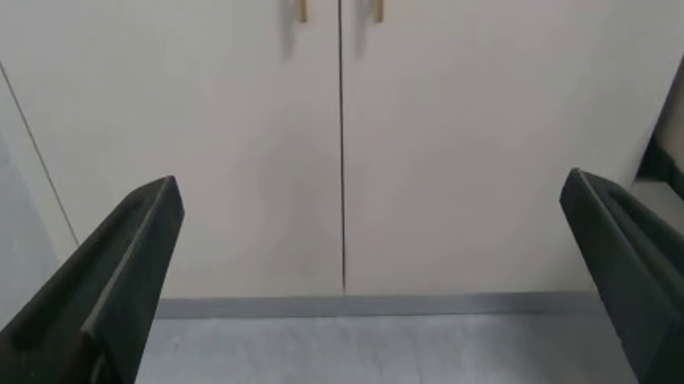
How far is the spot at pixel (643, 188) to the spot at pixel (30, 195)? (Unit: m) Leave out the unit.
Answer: 0.873
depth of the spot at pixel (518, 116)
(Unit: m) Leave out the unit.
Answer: 0.659
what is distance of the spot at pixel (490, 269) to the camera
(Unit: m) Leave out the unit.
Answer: 0.833
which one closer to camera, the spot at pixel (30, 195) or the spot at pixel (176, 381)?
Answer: spot at pixel (30, 195)
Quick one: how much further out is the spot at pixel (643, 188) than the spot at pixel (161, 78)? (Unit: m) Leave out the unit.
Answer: 0.107
